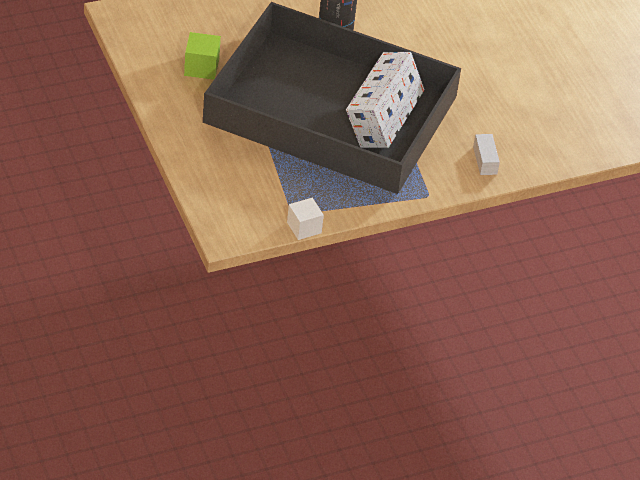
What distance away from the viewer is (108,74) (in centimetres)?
554.3

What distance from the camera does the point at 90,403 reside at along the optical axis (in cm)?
481.5

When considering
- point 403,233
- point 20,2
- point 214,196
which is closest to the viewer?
point 214,196

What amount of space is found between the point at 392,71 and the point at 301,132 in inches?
8.74

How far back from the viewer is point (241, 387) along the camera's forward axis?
16.012 feet

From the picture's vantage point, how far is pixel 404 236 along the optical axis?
523.9 cm

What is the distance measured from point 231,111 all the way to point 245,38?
0.612ft

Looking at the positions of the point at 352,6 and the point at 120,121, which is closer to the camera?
the point at 352,6

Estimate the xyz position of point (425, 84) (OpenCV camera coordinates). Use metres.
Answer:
(0.204, -0.301, 4.300)

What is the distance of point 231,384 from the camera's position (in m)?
4.884

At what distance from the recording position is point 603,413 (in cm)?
491.3

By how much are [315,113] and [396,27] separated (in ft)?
1.026

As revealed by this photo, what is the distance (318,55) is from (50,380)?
102.2 centimetres

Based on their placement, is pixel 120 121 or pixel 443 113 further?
pixel 120 121

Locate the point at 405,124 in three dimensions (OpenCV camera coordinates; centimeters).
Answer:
(16.2, -22.0, 422.7)

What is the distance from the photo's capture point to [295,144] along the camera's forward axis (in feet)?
13.532

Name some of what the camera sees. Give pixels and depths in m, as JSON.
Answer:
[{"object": "cube", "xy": [305, 218], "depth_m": 3.973}]

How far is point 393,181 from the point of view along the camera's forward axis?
13.393ft
